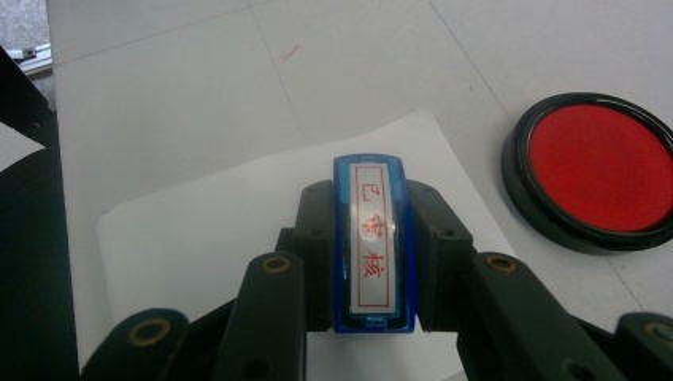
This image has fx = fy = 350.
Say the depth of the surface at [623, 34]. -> From where the picture was taken, the surface at [623, 34] is about 17.6 cm away.
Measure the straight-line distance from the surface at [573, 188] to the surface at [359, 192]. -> The surface at [573, 188] and the surface at [359, 192] are 9.5 cm apart.
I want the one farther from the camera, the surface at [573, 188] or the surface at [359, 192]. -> Comparing the surface at [359, 192] and the surface at [573, 188], the more distant object is the surface at [573, 188].
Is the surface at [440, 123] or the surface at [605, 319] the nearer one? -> Of the surface at [440, 123] and the surface at [605, 319], the lower depth value goes to the surface at [605, 319].
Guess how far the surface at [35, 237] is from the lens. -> From the viewpoint of this photo, the surface at [35, 237] is 15.2 cm away.
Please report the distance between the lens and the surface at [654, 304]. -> Relative to the camera, the surface at [654, 304] sits at a depth of 12.7 cm.
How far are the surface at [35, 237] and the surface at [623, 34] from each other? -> A string stretched from the surface at [35, 237] to the surface at [623, 34] would measure 29.9 cm.
